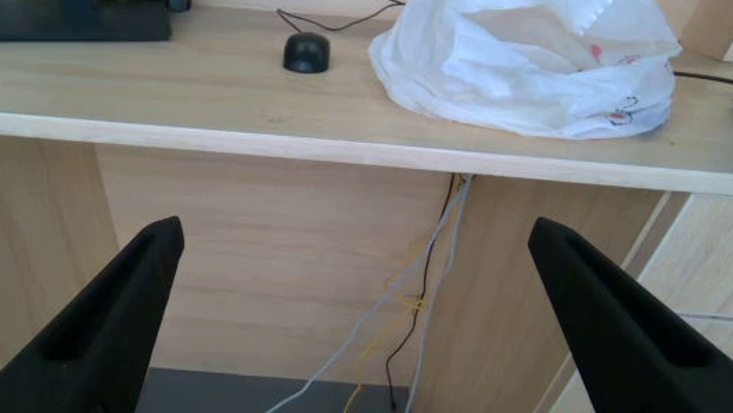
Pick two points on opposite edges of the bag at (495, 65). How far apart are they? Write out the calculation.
Physical size ≈ 27.9 cm
Edge pixels: (373, 65), (668, 65)
Size in pixels = 668 - 373 = 295 px
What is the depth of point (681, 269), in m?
0.434
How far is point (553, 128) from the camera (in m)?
0.379
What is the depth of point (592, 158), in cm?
37.2
